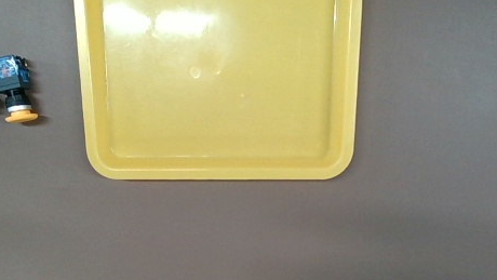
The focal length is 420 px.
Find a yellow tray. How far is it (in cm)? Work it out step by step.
Location: (219, 62)
Edge pixels: (79, 62), (359, 62)
Apparent span = 359 − 79 = 280 px
Physical span ≈ 33.6 cm
Depth = focal length × physical span / apparent span = 420 × 33.6 / 280 = 50.4 cm
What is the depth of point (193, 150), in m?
0.552
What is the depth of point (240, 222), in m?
0.568
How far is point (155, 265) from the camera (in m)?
0.592
